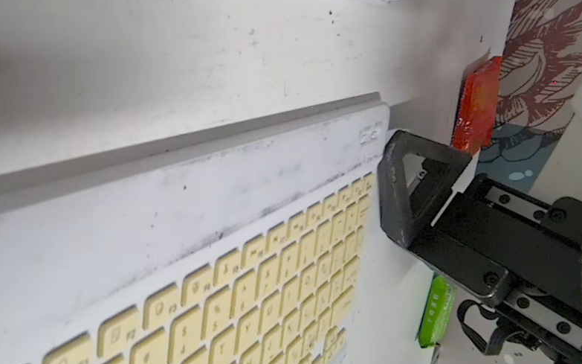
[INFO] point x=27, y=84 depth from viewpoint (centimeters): 8.6
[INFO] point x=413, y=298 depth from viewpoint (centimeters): 51.5
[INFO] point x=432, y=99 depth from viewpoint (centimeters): 39.6
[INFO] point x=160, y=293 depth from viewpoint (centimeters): 14.0
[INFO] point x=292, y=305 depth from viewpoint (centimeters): 23.3
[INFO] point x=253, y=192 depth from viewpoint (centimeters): 17.4
